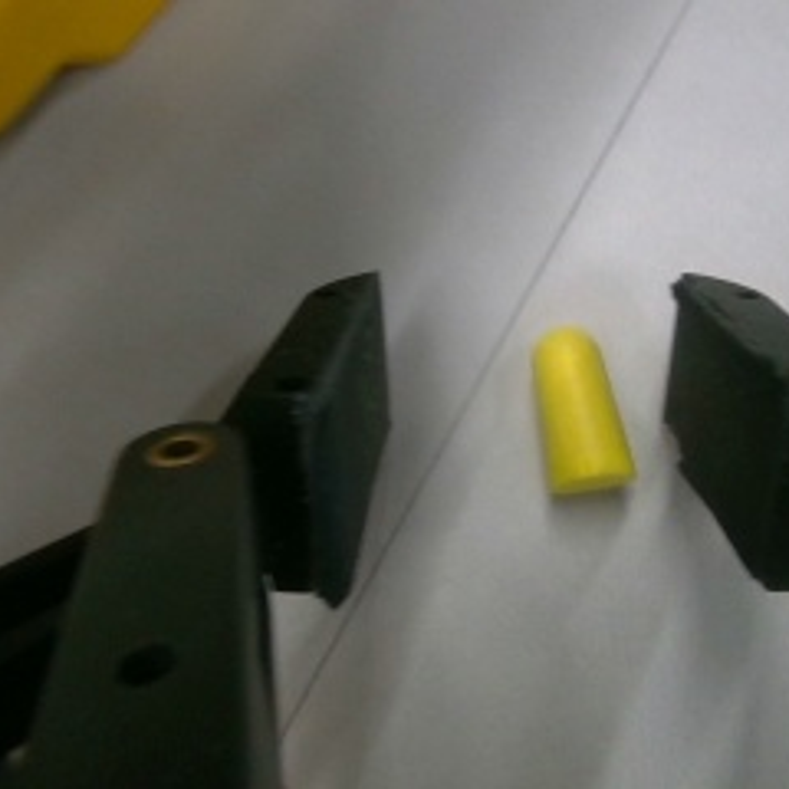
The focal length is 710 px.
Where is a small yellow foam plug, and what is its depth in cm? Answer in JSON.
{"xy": [583, 412], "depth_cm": 9.9}
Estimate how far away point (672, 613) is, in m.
0.101
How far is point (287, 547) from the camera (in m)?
0.074
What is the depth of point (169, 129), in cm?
12.2
